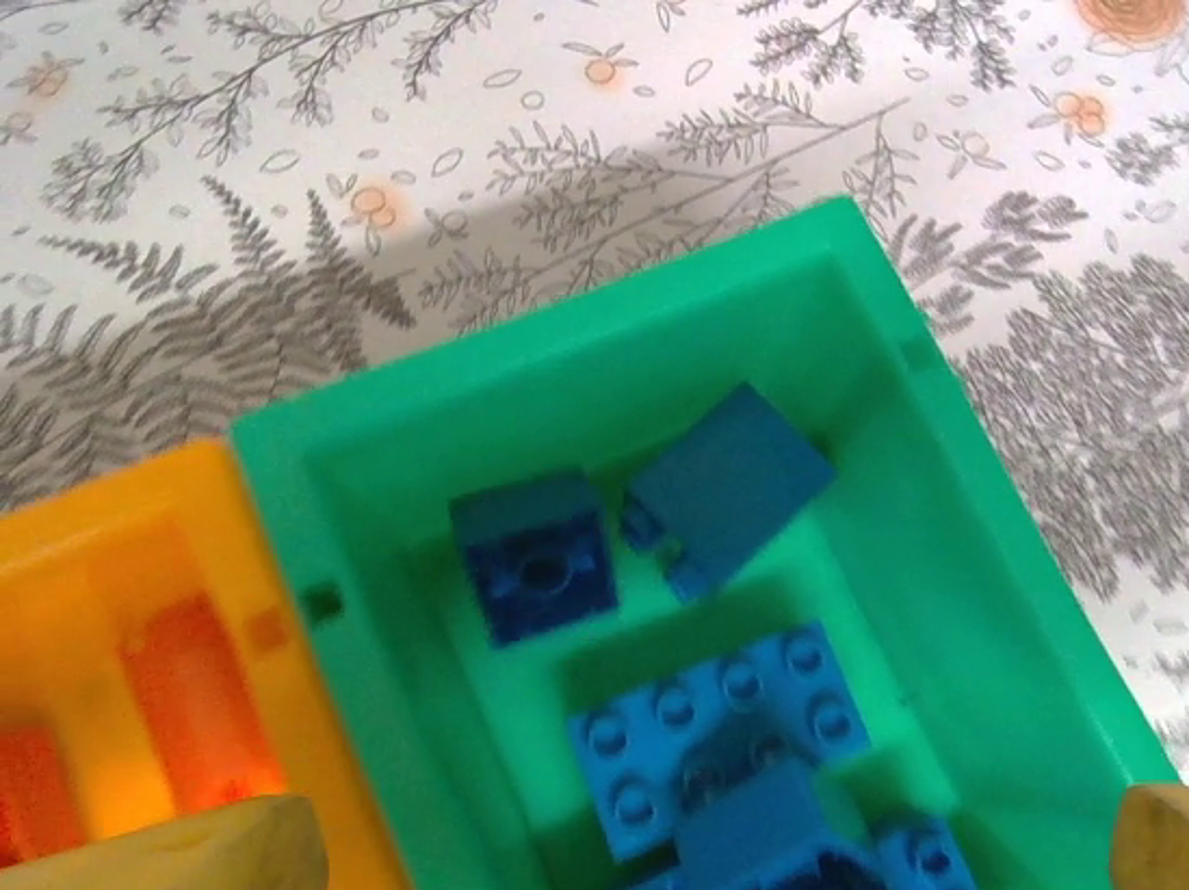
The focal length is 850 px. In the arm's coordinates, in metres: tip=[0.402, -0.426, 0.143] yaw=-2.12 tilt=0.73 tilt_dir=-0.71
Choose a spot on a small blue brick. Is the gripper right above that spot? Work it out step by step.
Small blue brick: at (689, 735)
Where the gripper would land: (655, 791)
Gap right in the image ≈ 0.008 m
Gap up in the image ≈ 0.012 m
Image right, in the arm's axes = (cos(yaw), sin(yaw)) = (cos(-2.12), sin(-2.12)) = (-0.522, -0.853)
Image up, in the arm's axes = (-sin(yaw), cos(yaw)) = (0.853, -0.522)
Move = gap right × image right + gap up × image up = 0.008 × (-0.522, -0.853) + 0.012 × (0.853, -0.522) = (0.006, -0.013) m
Target = tip + move = (0.402, -0.426) + (0.006, -0.013) = (0.408, -0.439) m
Distance to move = √(0.006² + (-0.013)²) = 0.014 m
Lined up (within 0.02 m)? 0.014 < 0.02, so yes
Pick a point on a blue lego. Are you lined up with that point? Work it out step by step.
Blue lego: at (739, 475)
Where the gripper would land: (655, 791)
Gap right in the image ≈ 0.018 m
Gap up in the image ≈ 0.068 m
Image right, in the arm's axes = (cos(yaw), sin(yaw)) = (cos(-2.12), sin(-2.12)) = (-0.522, -0.853)
Image up, in the arm's axes = (-sin(yaw), cos(yaw)) = (0.853, -0.522)
Move = gap right × image right + gap up × image up = 0.018 × (-0.522, -0.853) + 0.068 × (0.853, -0.522) = (0.049, -0.051) m
Target = tip + move = (0.402, -0.426) + (0.049, -0.051) = (0.451, -0.477) m
Distance to move = √(0.049² + (-0.051)²) = 0.071 m
Lined up (within 0.02 m)? 0.071 ≥ 0.02, so no
